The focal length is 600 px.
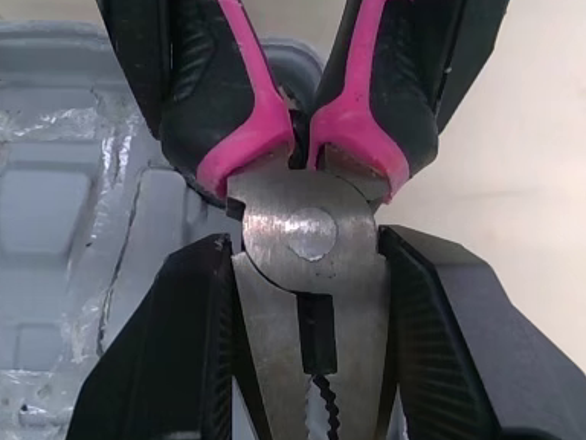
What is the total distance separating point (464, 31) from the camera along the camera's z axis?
9.9 cm

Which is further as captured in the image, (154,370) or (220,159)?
(220,159)

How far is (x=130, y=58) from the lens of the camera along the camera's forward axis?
95mm

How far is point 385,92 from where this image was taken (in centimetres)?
10.2

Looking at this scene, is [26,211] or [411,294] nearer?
[411,294]

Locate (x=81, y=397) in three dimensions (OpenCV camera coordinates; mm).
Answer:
(-23, 19, 65)

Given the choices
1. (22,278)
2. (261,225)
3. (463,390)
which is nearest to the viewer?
(463,390)

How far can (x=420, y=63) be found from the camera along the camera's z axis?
10.7cm

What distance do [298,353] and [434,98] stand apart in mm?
50

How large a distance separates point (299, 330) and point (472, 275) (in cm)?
2.9

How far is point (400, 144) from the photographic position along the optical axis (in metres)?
0.102

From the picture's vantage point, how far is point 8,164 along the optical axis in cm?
18.1

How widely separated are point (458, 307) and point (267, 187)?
0.038m

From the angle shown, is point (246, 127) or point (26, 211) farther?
point (26, 211)

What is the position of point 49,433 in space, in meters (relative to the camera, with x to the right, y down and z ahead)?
(-0.067, 0.058, 0.162)

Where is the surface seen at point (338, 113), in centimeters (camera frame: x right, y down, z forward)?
(0.7, -1.8, 10.1)

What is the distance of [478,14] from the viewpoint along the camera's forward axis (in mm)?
98

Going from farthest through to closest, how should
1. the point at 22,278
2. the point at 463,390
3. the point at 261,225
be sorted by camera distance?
the point at 22,278, the point at 261,225, the point at 463,390

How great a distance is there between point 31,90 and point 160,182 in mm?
54

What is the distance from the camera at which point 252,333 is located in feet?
0.302

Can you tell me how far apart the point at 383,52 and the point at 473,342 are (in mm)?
57

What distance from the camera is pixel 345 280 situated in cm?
9.5
